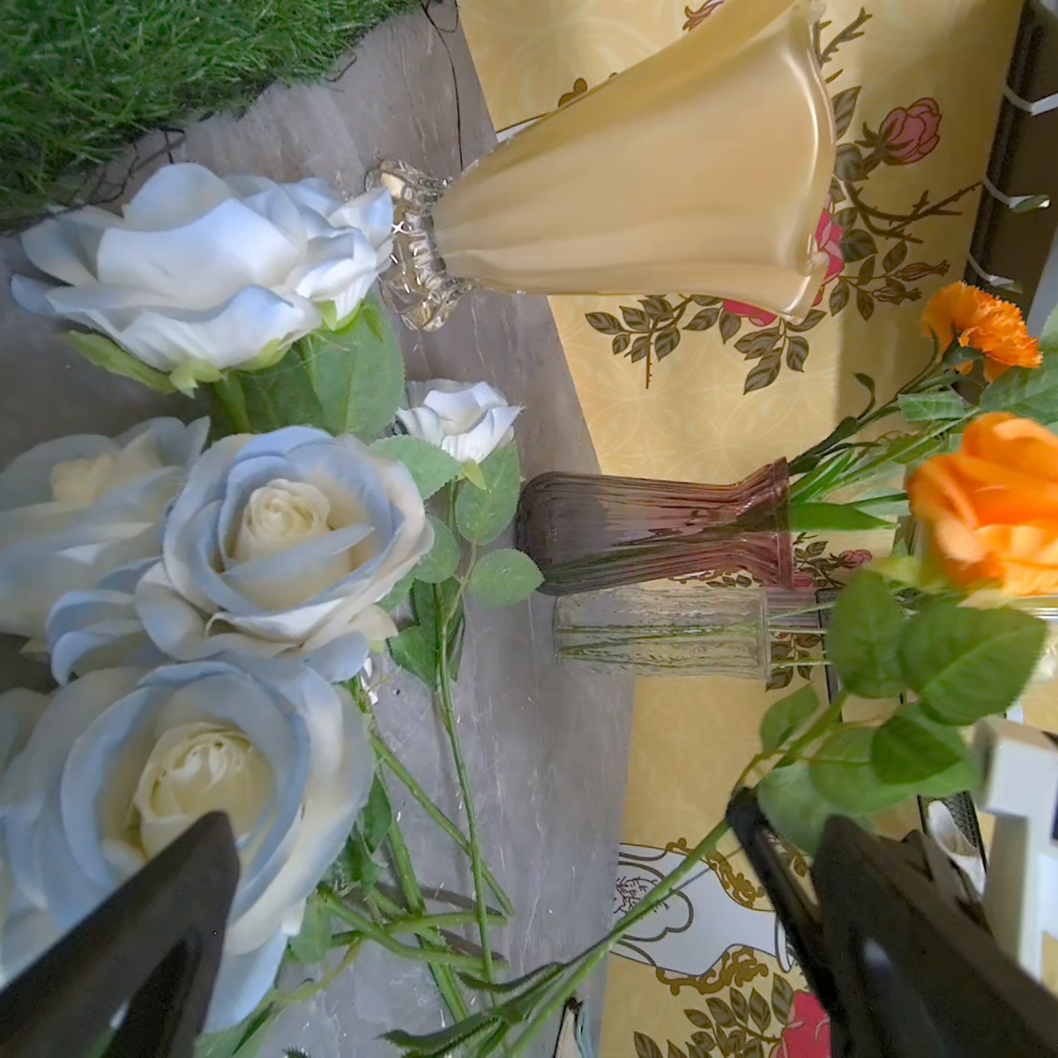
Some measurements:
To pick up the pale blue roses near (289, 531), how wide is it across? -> 6.0 cm
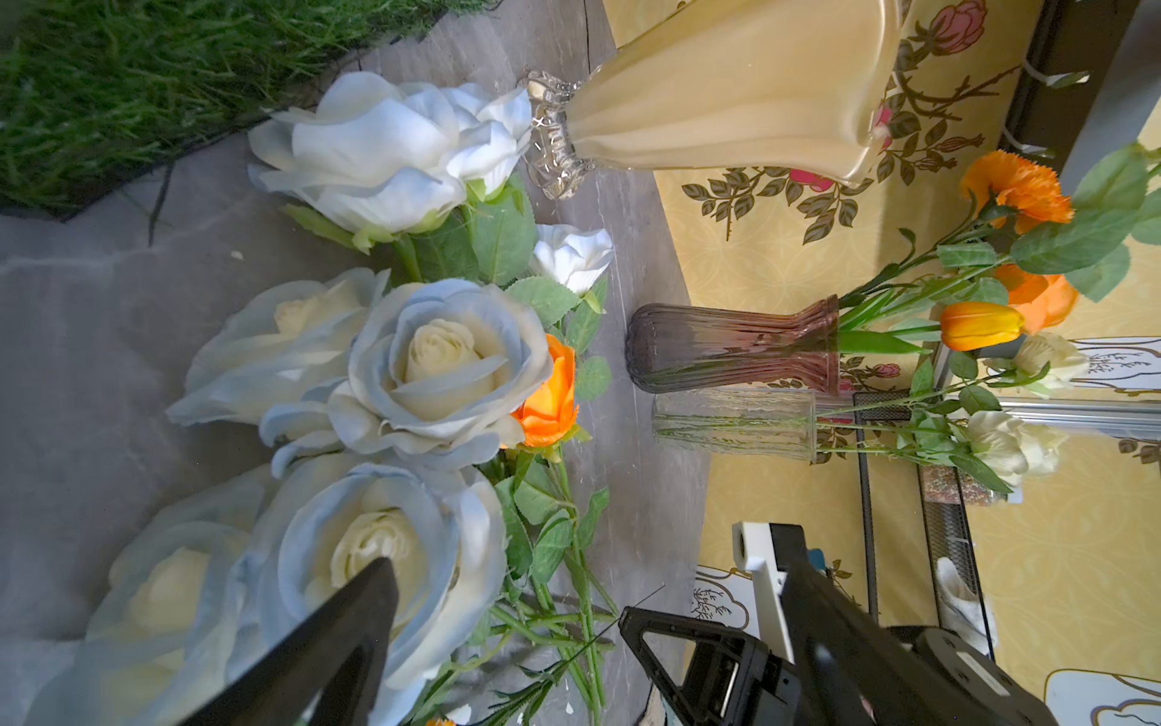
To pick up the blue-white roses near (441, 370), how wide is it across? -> 6.2 cm
